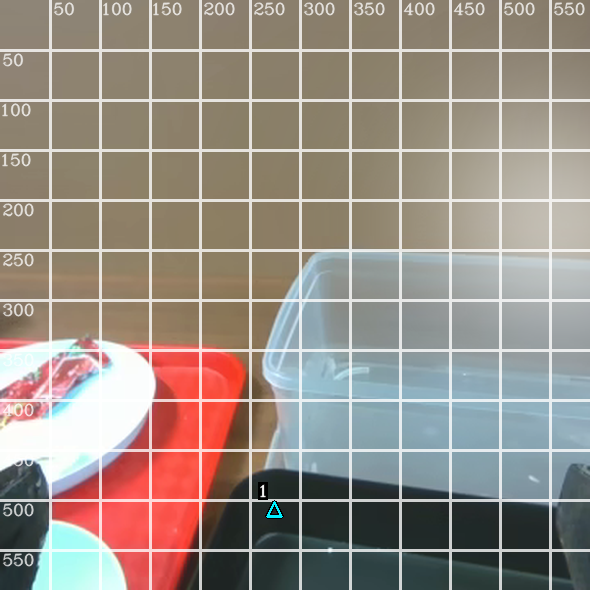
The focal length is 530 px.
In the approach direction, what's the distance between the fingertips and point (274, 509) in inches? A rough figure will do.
About 6 inches.
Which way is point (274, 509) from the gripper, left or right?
Left.
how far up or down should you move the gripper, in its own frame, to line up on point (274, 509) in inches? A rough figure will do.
6 inches down.
